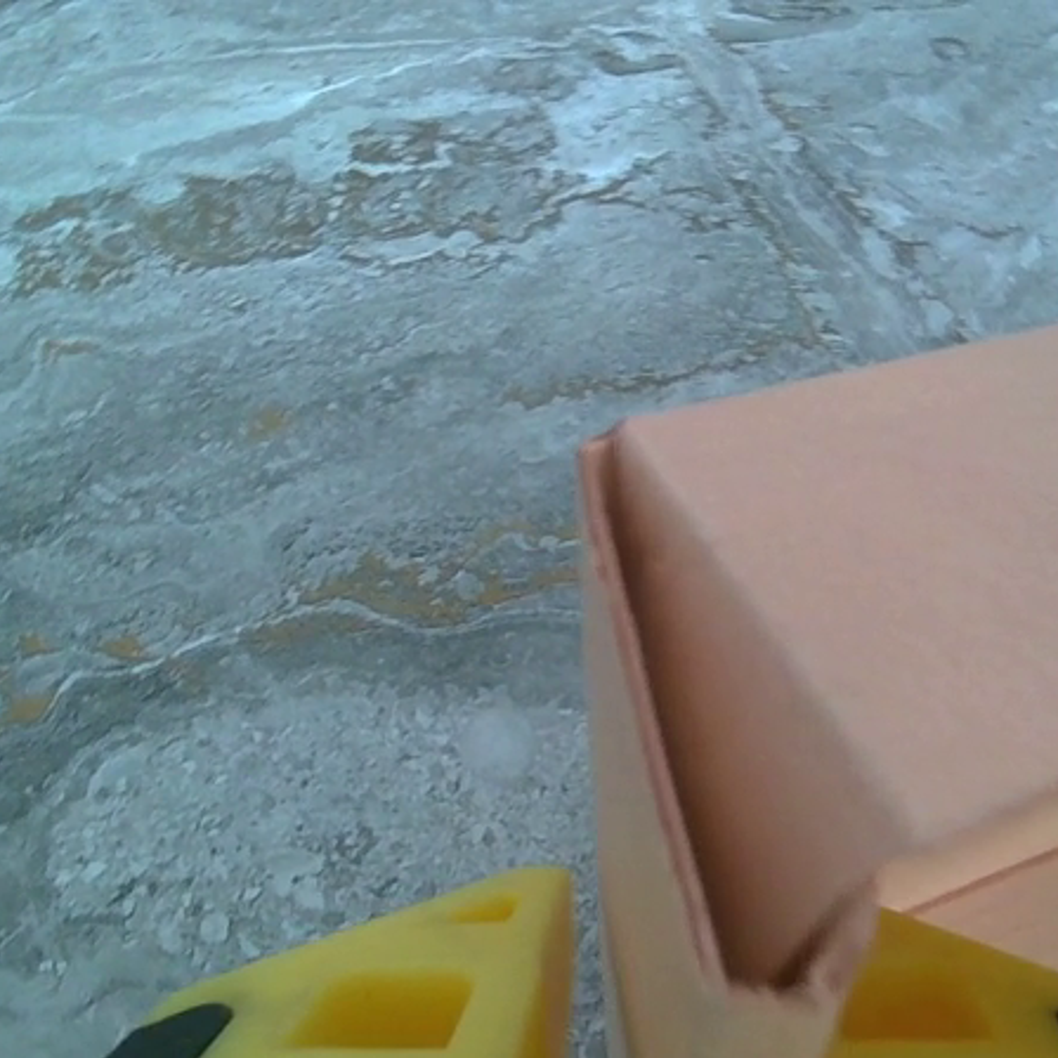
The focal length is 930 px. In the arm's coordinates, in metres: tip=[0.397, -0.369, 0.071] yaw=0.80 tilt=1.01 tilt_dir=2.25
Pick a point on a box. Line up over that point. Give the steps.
Box: pixel (934, 615)
Where the gripper would land: (641, 916)
Gap right in the picture ≈ 0.009 m
Gap up in the picture ≈ 0.008 m
Picture right, in the arm's axes = (cos(yaw), sin(yaw)) = (cos(0.80), sin(0.80)) = (0.697, 0.717)
Picture up, in the arm's axes = (-sin(yaw), cos(yaw)) = (-0.717, 0.697)
Move = gap right × picture right + gap up × picture up = 0.009 × (0.697, 0.717) + 0.008 × (-0.717, 0.697) = (0.001, 0.012) m
New position = tip + move = (0.397, -0.369) + (0.001, 0.012) = (0.398, -0.357) m
Distance to move = √(0.001² + 0.012²) = 0.012 m
Lined up before moving (within 0.02 m)? 0.012 < 0.02, so yes
